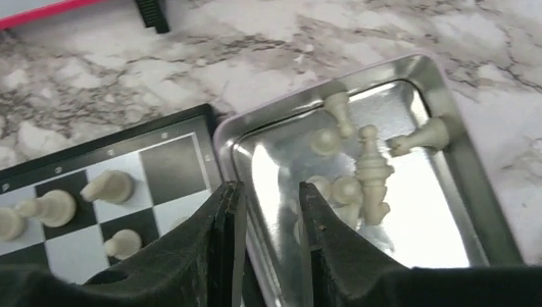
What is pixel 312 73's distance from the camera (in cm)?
26.3

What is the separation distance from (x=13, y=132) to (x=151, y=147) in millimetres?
97

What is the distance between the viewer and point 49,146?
27.4 centimetres

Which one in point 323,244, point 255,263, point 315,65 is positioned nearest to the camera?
point 323,244

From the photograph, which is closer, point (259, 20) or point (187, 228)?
point (187, 228)

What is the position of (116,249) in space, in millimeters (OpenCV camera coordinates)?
(-81, 51, 240)

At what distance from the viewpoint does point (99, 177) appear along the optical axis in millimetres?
222

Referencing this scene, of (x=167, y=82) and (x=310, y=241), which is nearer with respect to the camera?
(x=310, y=241)

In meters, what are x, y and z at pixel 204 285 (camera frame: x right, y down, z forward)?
(-0.012, 0.023, 0.080)

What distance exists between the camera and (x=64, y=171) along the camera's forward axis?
25.3 cm

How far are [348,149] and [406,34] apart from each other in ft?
0.26

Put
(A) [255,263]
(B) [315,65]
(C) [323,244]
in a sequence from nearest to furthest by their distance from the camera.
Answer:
(C) [323,244] → (A) [255,263] → (B) [315,65]

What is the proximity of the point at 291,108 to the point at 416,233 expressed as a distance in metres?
0.10

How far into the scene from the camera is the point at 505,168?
24.5cm

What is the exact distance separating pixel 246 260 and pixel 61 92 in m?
0.16

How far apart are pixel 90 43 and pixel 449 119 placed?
21.9cm

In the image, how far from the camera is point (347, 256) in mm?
83

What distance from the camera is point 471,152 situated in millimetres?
209

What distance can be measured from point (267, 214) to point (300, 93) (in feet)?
0.23

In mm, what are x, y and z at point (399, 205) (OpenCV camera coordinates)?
(72, 29, 245)

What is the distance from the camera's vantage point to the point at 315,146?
0.824 feet

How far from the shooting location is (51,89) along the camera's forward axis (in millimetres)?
278

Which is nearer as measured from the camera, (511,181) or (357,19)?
(511,181)
